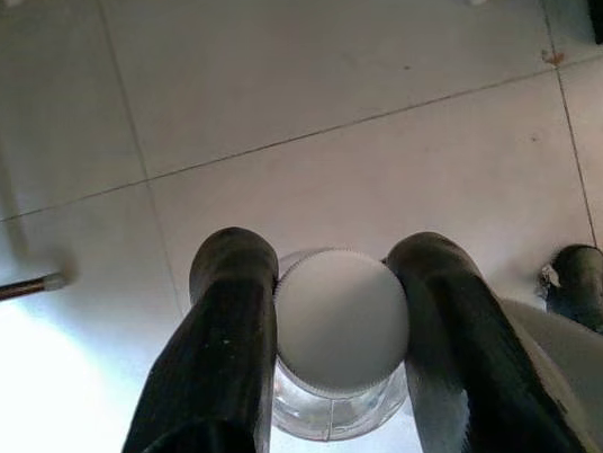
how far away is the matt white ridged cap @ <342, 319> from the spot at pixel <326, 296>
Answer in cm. 0.5 cm
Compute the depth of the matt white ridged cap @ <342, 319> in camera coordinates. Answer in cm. 8.5 cm
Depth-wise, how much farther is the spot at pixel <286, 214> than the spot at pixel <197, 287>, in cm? 57.4 cm
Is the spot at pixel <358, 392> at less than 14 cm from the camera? yep
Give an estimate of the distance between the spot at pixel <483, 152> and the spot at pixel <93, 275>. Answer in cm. 61.3 cm
